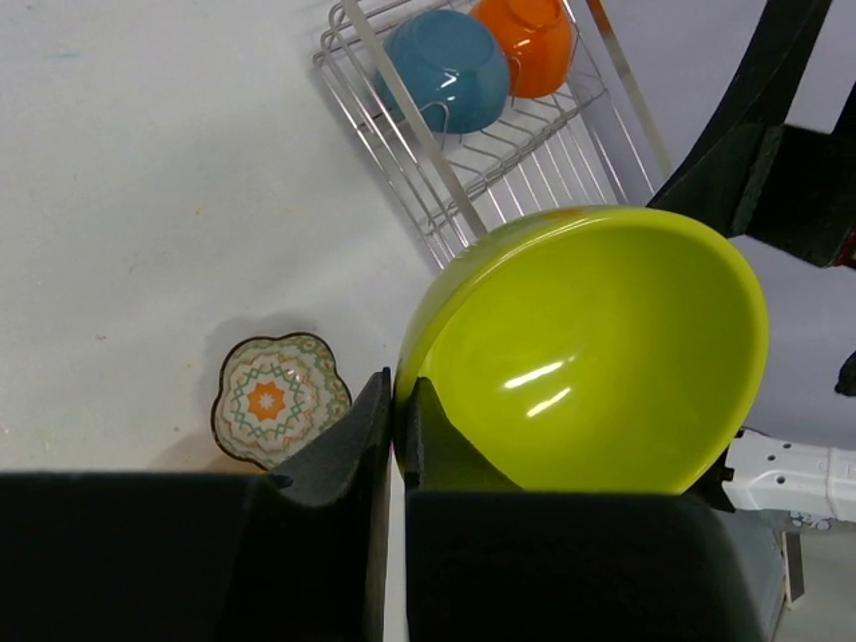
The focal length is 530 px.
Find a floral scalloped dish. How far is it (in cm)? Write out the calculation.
Location: (278, 399)
Edge pixels: (214, 434), (332, 353)
Size in the image = sqrt((332 - 214)**2 + (434 - 353)**2) = 143 px
Real size ~ 9.6 cm
Distance from the camera = focal length * real size / size in the image = 530 * 9.6 / 143 = 35.6 cm
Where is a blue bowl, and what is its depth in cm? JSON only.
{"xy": [448, 74], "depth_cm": 40.2}
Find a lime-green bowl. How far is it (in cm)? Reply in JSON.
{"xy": [602, 348], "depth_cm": 17.9}
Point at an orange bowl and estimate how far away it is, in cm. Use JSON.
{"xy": [528, 38], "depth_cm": 46.4}
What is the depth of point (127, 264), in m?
0.340
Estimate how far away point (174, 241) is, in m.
0.358
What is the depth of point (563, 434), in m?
0.183
